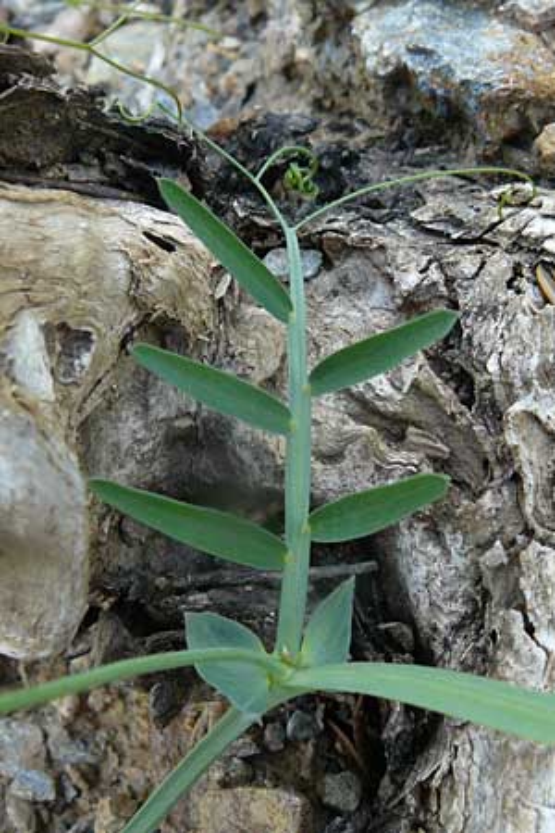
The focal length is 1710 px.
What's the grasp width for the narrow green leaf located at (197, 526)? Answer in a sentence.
To grasp the narrow green leaf located at (197, 526), the gripper must open about 0.7cm.
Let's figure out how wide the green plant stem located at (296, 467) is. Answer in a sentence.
The real-world width of the green plant stem located at (296, 467) is close to 0.4cm.
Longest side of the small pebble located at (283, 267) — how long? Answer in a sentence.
The true length of the small pebble located at (283, 267), not its pixel size, is 1.2cm.
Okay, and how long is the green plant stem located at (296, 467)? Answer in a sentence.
In real life, the green plant stem located at (296, 467) is about 7.7cm long.
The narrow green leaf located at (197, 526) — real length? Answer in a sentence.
From one end to the other, the narrow green leaf located at (197, 526) is roughly 3.8cm.
